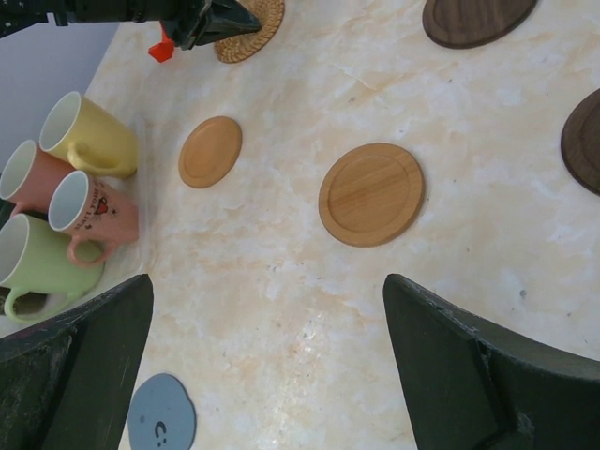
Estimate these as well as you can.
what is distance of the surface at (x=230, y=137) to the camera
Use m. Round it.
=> 0.45 m
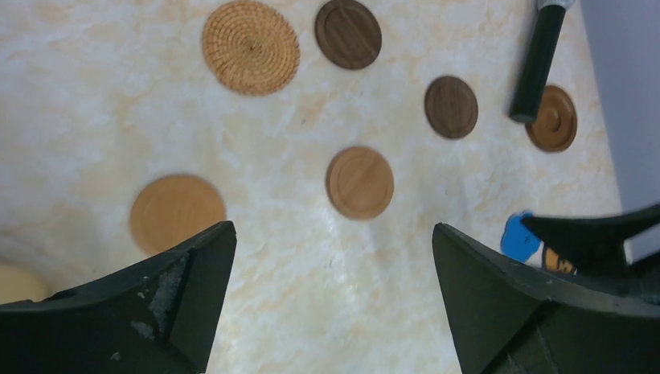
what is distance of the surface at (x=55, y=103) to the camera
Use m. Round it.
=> 0.33 m
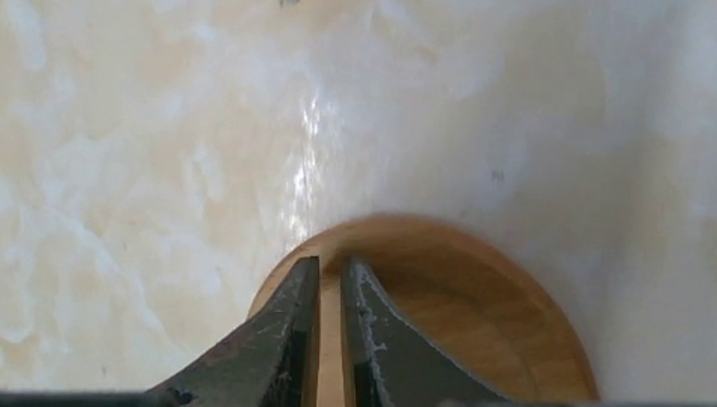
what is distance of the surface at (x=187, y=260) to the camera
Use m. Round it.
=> 0.18 m
